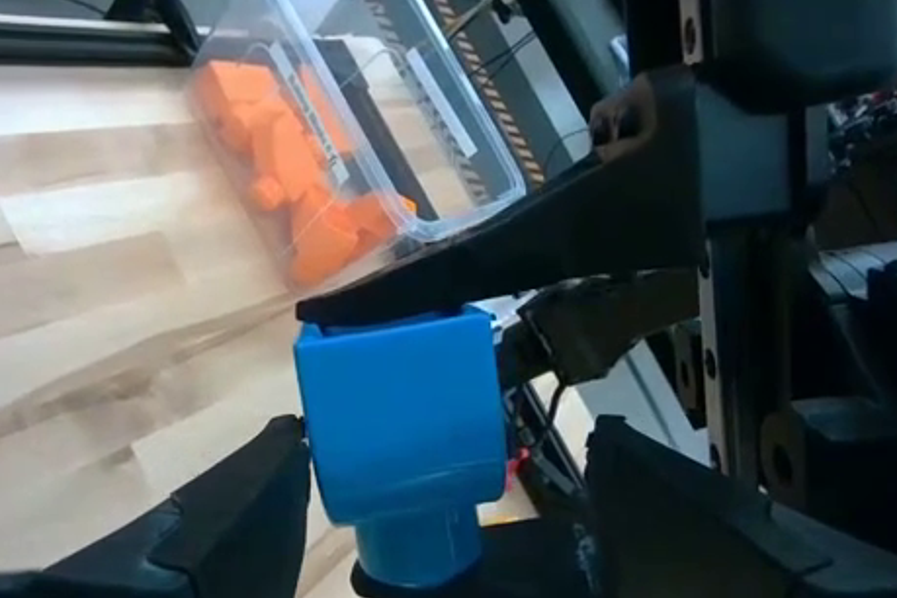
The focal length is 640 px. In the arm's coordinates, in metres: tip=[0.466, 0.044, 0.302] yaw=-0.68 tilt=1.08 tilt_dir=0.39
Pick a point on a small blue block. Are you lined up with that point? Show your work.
Small blue block: at (397, 436)
Spot straight below the gripper: (446, 446)
Error right in the picture: about -0.007 m
Error up in the picture: about 0.002 m
Picture right, in the arm's axes = (cos(yaw), sin(yaw)) = (cos(-0.68), sin(-0.68)) = (0.778, -0.629)
Picture up, in the arm's axes = (-sin(yaw), cos(yaw)) = (0.629, 0.778)
Move = error right * picture right + error up * picture up = -0.007 * (0.778, -0.629) + 0.002 * (0.629, 0.778) = (-0.004, 0.006) m
New position = tip + move = (0.466, 0.044) + (-0.004, 0.006) = (0.462, 0.050) m
Length of the move = sqrt((-0.004)^2 + 0.006^2) = 0.007 m
Lined up (within 0.02 m)? 0.007 < 0.02, so yes
